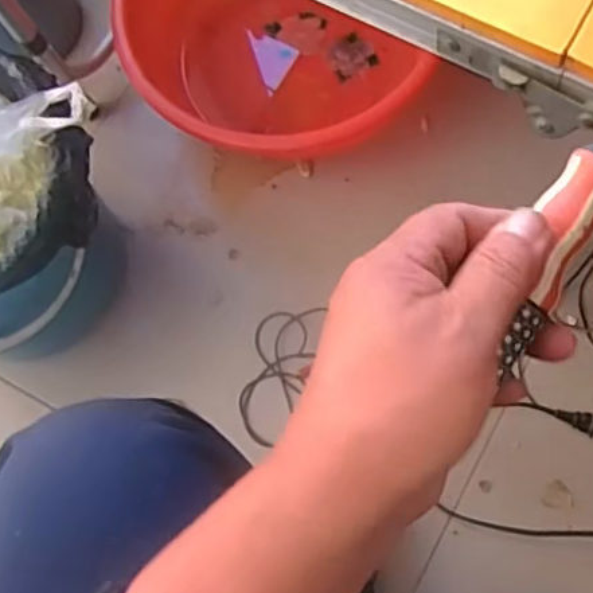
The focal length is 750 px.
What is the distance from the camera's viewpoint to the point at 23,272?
68.9 cm

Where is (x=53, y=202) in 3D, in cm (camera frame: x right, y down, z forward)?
(-20.2, -8.0, 68.4)

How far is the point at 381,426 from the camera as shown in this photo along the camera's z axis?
0.23 m

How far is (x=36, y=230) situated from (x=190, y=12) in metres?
0.40

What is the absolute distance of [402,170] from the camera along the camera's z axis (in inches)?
35.77

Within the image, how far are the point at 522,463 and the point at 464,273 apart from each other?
0.59 m

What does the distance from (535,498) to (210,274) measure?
44.6 centimetres

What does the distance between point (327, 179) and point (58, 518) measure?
60.6 centimetres

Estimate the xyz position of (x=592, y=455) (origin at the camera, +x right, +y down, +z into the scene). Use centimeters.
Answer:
(32.3, 17.3, 77.4)

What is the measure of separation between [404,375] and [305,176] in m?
0.70

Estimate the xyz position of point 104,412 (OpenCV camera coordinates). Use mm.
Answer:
(-98, 61, 416)

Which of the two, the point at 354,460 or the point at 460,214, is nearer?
the point at 354,460

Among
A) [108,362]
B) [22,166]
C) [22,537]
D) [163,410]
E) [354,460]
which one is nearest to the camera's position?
[354,460]

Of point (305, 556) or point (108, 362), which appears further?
point (108, 362)

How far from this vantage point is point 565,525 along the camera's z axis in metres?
0.76

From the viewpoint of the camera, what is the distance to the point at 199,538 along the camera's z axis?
0.820ft

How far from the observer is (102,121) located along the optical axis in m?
0.96

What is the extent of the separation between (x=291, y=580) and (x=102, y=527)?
165 mm

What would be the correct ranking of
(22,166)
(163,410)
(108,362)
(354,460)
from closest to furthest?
(354,460) < (163,410) < (22,166) < (108,362)

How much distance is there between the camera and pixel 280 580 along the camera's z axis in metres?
0.23

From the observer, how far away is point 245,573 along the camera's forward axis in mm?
234

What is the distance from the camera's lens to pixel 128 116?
3.125 feet

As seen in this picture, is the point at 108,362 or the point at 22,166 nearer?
the point at 22,166
